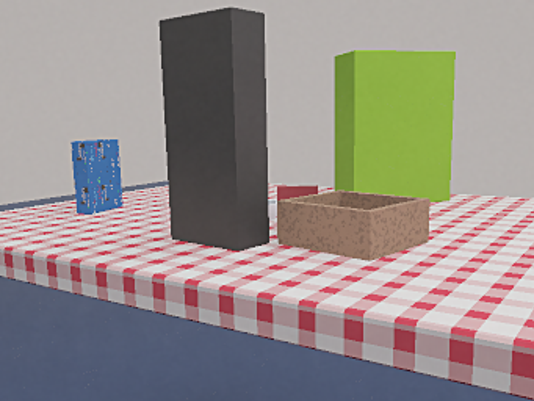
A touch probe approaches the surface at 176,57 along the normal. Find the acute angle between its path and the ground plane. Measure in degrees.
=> 0°.
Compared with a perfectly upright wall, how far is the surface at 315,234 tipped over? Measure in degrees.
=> 0°.
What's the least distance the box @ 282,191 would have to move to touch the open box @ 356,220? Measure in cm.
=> 19.2 cm.
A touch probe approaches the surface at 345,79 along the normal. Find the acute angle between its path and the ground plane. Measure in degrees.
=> 0°.
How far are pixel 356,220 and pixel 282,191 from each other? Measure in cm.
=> 32.6 cm.
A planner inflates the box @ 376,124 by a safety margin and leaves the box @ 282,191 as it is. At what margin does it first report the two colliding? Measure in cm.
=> 2.3 cm.
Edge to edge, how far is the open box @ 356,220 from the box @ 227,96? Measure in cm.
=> 0.8 cm.
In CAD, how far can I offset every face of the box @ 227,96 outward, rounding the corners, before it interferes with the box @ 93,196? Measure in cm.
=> 19.6 cm.
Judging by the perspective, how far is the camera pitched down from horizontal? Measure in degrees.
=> 8°.
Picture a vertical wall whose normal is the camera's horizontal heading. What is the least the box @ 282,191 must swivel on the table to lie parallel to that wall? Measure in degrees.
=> 5°.
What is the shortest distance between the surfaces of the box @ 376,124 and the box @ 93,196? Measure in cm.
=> 28.2 cm.
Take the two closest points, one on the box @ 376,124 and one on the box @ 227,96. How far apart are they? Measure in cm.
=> 21.8 cm.
